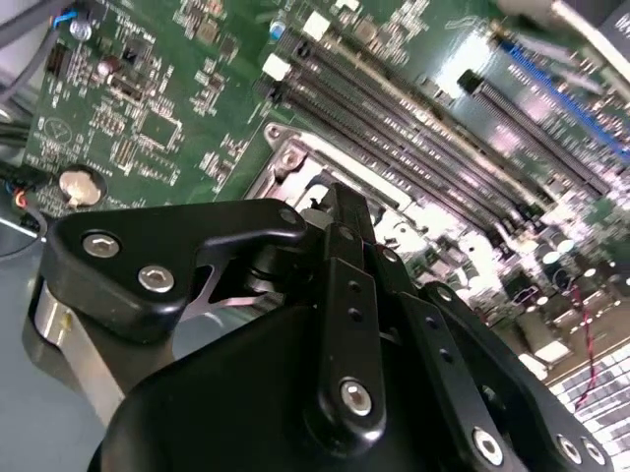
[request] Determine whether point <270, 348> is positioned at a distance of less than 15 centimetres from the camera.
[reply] Yes.
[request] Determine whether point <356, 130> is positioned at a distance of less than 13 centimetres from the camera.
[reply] No.
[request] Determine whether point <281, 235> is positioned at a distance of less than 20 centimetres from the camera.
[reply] Yes.
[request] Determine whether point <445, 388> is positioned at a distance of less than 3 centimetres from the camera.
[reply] No.
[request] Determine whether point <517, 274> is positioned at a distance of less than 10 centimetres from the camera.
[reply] No.
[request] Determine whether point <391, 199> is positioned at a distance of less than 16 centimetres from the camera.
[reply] No.
